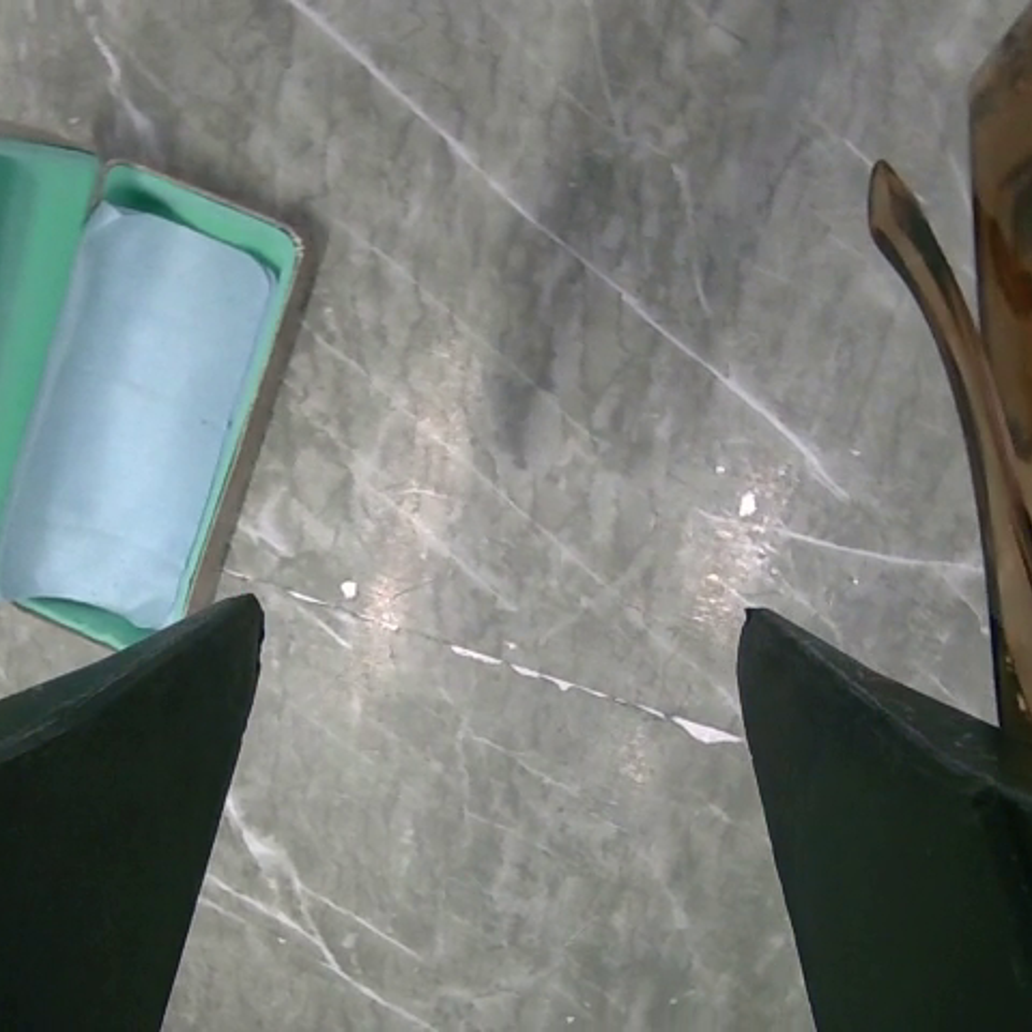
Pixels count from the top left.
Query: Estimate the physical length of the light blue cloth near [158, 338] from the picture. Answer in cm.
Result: 13.7 cm.
